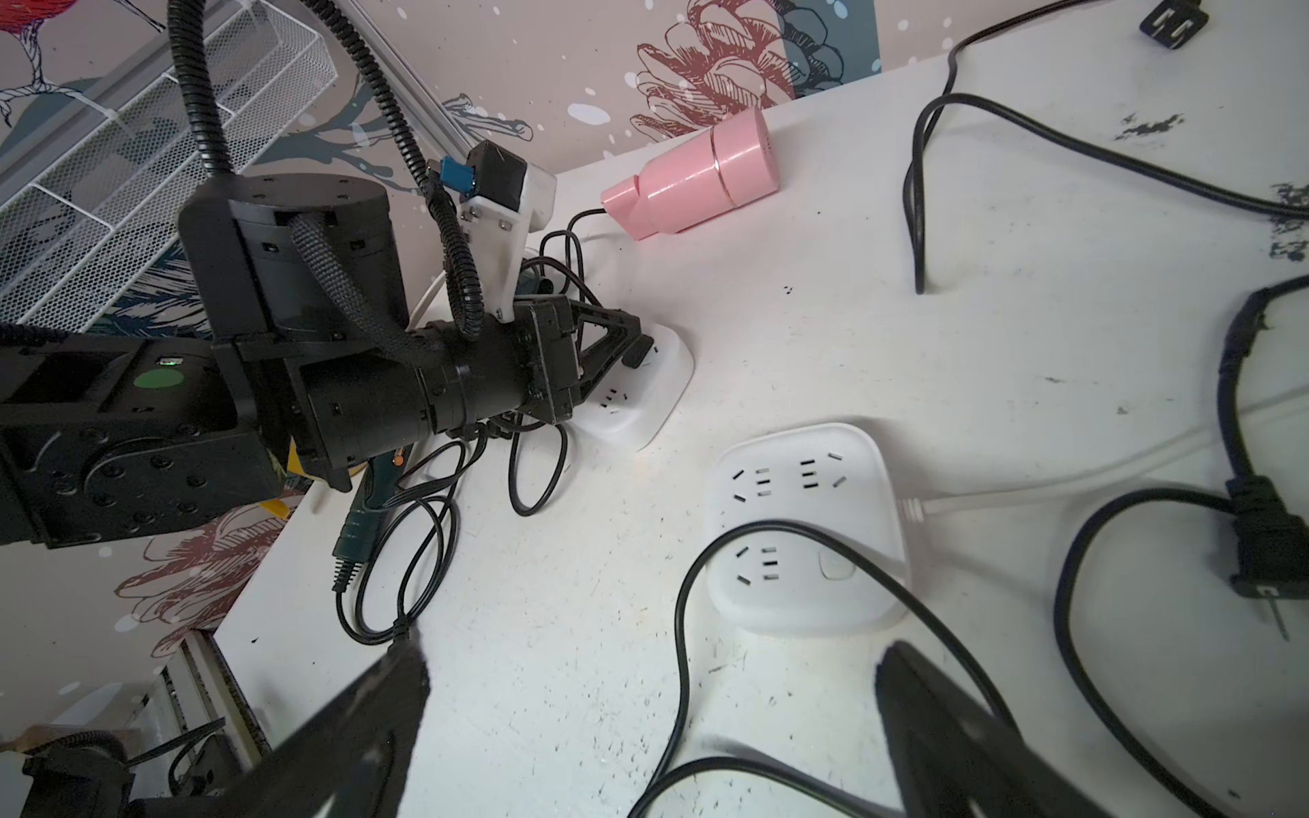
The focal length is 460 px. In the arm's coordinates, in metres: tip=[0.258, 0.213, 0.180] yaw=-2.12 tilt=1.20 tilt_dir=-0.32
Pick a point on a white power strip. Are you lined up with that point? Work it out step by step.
White power strip: at (802, 500)
Where the gripper would land, going straight down: (836, 738)
Gap right in the image ≈ 0.013 m (as if seen from straight overhead; perspective puts the point's pixel left of the landing spot)
Gap up in the image ≈ 0.094 m
Image right, in the arm's axes = (cos(yaw), sin(yaw)) = (cos(-2.12), sin(-2.12)) = (-0.522, -0.853)
Image up, in the arm's axes = (-sin(yaw), cos(yaw)) = (0.853, -0.522)
Move = gap right · image right + gap up · image up = 0.013 · (-0.522, -0.853) + 0.094 · (0.853, -0.522) = (0.073, -0.060) m
Goal = tip + move = (0.258, 0.213) + (0.073, -0.060) = (0.331, 0.153) m
Length of the move = √(0.073² + (-0.060)²) = 0.094 m
Lined up (within 0.02 m)? 0.094 ≥ 0.02, so no
